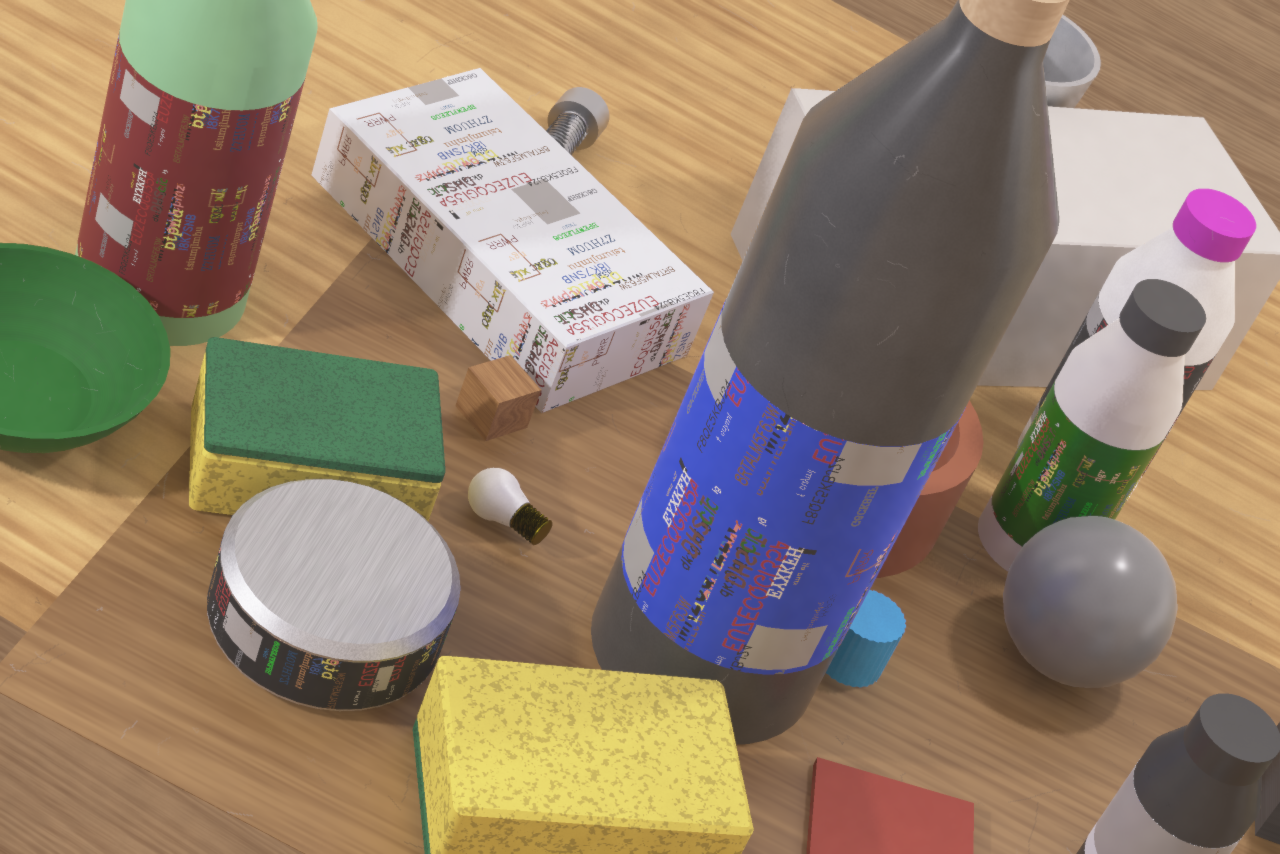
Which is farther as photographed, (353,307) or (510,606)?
(353,307)

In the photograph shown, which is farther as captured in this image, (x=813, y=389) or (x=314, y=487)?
(x=314, y=487)

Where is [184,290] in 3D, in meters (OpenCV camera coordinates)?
(-0.173, -0.052, 0.972)

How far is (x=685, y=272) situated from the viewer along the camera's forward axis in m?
1.058

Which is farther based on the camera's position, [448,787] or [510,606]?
[510,606]

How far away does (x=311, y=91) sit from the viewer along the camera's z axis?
44.70 inches

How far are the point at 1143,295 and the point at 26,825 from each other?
3.668ft

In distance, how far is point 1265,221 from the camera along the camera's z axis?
1.132 m

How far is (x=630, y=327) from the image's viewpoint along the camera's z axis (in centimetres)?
102.7

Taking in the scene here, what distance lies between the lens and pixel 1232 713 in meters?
0.875

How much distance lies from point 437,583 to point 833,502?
0.481ft

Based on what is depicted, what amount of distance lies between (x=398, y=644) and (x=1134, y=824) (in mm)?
264

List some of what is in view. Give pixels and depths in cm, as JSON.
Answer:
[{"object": "box", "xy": [510, 235], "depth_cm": 104.1}, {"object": "bottle", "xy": [1192, 785], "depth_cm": 87.2}]

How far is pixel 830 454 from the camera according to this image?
0.828 metres

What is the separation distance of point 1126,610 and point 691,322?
0.221 meters

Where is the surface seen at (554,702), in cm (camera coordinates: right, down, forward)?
(-2.9, 9.3, 86.3)

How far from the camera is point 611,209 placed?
3.524 feet

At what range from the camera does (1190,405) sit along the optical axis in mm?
1163
